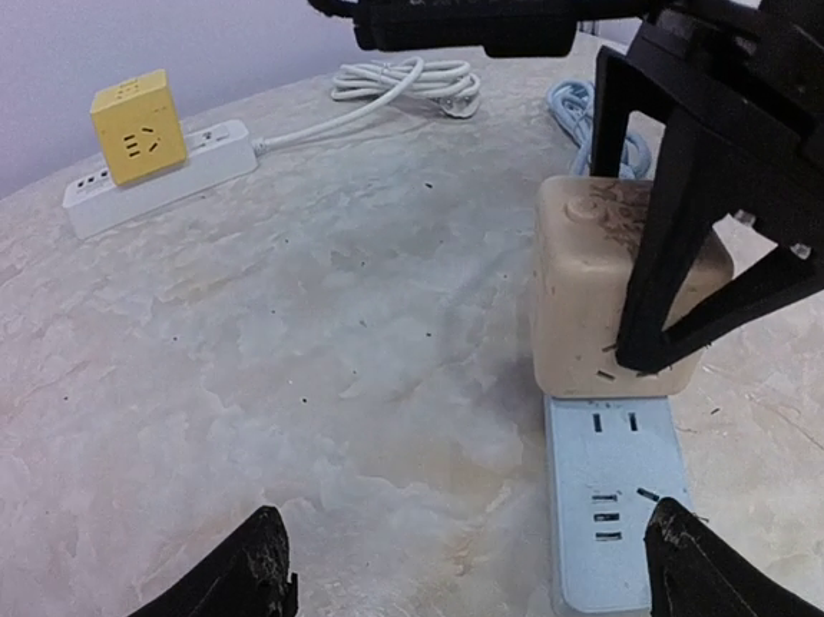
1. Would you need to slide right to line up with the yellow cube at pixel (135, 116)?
Nope
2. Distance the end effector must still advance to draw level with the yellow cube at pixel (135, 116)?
That'd be 24.0 cm.
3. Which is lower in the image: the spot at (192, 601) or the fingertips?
In the image, the spot at (192, 601) appears lower than the fingertips.
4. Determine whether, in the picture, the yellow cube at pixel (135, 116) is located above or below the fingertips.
The yellow cube at pixel (135, 116) appears above the fingertips in the picture.
